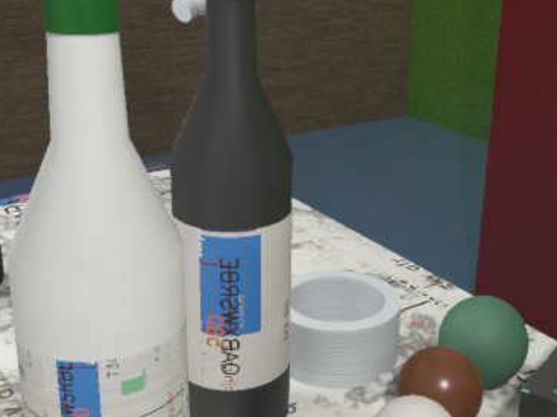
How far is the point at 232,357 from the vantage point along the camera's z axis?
515mm

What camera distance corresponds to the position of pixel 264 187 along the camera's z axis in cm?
48.1

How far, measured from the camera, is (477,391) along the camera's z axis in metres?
0.517

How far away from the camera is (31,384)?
36.7 centimetres

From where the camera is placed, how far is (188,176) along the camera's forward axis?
0.480m

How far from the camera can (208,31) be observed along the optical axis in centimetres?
47.0

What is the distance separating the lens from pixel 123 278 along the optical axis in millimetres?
342
